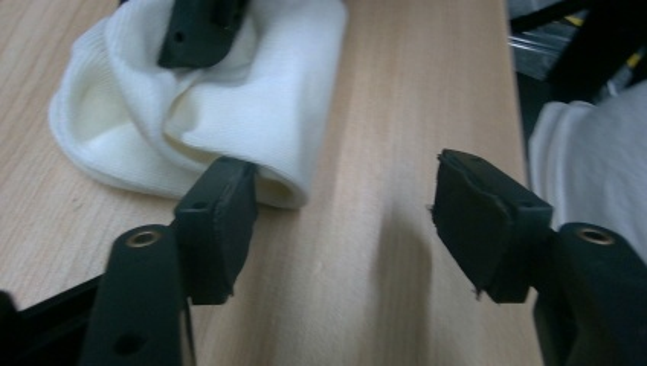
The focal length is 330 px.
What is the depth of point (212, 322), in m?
0.095
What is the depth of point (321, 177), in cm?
11.8
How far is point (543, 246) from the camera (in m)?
0.066
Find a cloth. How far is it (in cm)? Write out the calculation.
Location: (231, 115)
Opposite edges: (61, 82), (328, 105)
Apparent span = sqrt((328 - 61)^2 + (105 - 82)^2) = 268 px
Real span ≈ 7.5 cm
Depth = focal length * real span / apparent span = 330 * 7.5 / 268 = 9.2 cm
